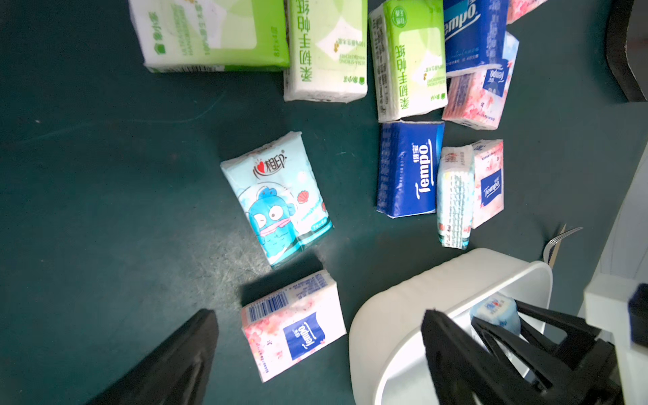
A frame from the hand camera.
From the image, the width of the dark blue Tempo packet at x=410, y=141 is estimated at 4.8 cm.
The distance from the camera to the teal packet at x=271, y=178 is 13.7 cm.
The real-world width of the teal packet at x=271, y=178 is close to 4.8 cm.
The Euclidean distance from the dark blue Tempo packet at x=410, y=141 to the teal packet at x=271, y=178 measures 11.0 cm.
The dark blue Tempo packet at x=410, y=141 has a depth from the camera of 17.5 cm.
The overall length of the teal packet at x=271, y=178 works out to 6.9 cm.
